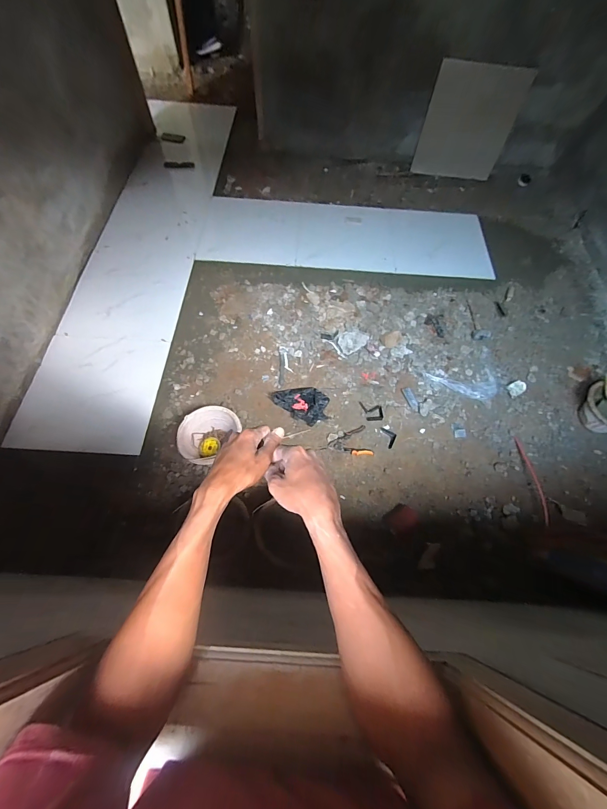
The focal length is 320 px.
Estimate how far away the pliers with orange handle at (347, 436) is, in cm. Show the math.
Edge pixels: (327, 446), (373, 453)
Actual span ~ 21.6 cm
Span in pixels = sqrt((373 - 327)**2 + (453 - 446)**2) = 47 px
Depth = focal length * actual span / span in pixels = 320 * 21.6 / 47 = 147.1 cm
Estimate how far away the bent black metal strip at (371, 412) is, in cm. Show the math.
Edge pixels: (359, 402), (382, 419)
Actual span ~ 14.5 cm
Span in pixels = sqrt((382 - 359)**2 + (419 - 402)**2) = 29 px
Depth = focal length * actual span / span in pixels = 320 * 14.5 / 29 = 160.0 cm
